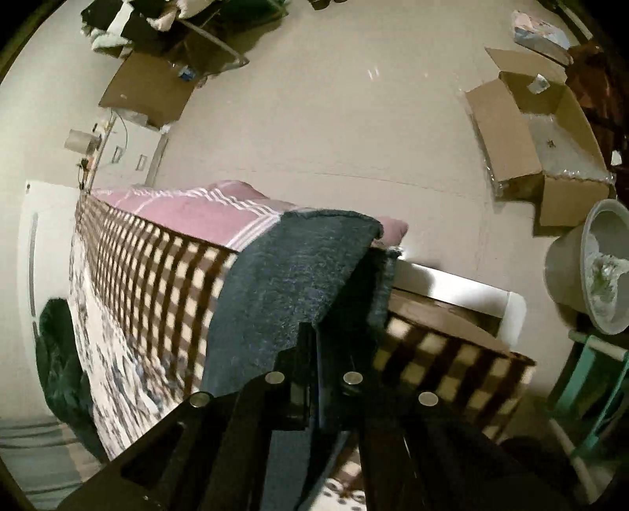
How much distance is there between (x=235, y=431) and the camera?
0.166 ft

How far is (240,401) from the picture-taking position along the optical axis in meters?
0.062

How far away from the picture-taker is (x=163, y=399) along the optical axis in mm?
242

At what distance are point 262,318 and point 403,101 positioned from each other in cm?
84.1

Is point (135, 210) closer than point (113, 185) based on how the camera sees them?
Yes

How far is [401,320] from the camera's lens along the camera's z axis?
15.7 cm

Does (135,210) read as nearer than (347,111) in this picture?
Yes

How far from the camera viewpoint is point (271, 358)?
0.130m

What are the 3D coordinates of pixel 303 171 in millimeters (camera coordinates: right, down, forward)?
(-38, -328, 787)

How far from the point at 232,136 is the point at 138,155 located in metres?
0.810

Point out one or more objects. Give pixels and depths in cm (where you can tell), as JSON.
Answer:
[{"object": "grey bucket", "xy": [590, 267]}, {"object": "teal stool", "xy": [594, 377]}, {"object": "pink sheet", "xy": [197, 204]}, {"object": "brown checked blanket", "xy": [157, 267], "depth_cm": 25.2}, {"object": "jeans", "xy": [287, 283]}]

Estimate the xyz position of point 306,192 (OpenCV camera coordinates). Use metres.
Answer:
(-0.026, -0.246, 0.775)

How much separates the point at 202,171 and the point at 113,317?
0.935 metres

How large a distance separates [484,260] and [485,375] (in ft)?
1.752

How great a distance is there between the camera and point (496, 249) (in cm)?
51.4

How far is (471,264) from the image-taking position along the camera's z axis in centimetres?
54.7

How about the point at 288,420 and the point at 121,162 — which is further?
the point at 121,162

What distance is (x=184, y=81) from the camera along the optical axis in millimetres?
1146
